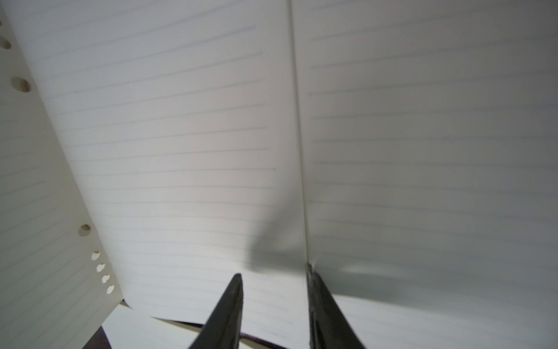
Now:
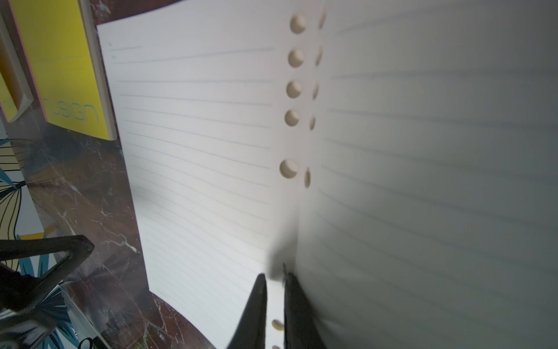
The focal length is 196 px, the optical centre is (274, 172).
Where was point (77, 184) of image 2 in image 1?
out of view
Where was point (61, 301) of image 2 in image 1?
out of view
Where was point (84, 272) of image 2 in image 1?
out of view
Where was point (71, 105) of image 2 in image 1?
out of view
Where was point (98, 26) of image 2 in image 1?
out of view
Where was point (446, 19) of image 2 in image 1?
out of view
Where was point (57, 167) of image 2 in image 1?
out of view
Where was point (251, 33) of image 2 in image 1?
out of view
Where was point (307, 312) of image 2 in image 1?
on the gripper
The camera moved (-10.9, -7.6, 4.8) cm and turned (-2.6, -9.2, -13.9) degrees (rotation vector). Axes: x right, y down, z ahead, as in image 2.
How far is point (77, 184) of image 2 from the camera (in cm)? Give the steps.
In image 1: out of view, so can't triangulate
Depth ~ 23.7 cm
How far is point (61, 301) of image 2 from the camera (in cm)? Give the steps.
In image 1: out of view, so can't triangulate
Depth ~ 53.9 cm
